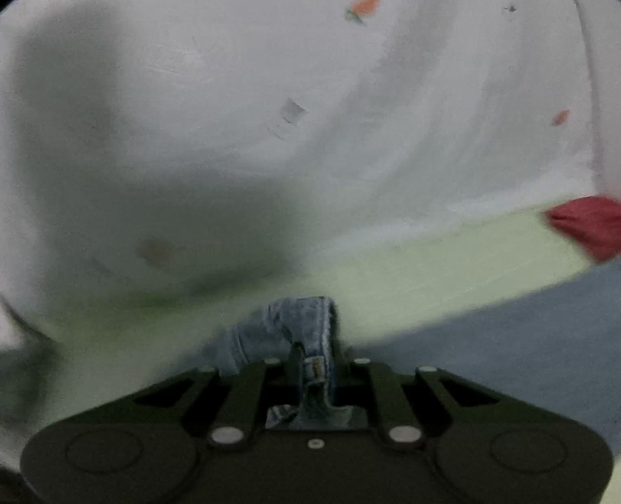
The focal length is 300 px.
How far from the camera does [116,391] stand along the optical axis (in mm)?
375

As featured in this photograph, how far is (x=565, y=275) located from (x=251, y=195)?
486mm

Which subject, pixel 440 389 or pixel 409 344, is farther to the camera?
pixel 409 344

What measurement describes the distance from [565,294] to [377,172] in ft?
1.131

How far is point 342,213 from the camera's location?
483 millimetres

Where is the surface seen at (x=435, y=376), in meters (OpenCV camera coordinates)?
(0.037, 0.036, 0.077)

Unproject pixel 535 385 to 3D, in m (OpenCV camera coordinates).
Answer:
(0.228, 0.131, 0.220)

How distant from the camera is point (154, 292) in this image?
46.9 cm

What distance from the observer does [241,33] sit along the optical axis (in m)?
0.287

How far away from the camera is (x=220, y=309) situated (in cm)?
48.9

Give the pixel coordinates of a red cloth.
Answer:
(593,226)

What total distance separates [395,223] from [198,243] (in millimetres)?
336

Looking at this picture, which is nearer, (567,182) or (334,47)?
(334,47)

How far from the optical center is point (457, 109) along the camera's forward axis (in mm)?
438

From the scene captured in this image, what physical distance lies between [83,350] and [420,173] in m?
0.767

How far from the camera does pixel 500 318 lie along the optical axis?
0.317 metres

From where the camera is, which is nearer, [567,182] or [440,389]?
[440,389]

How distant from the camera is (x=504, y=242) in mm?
453
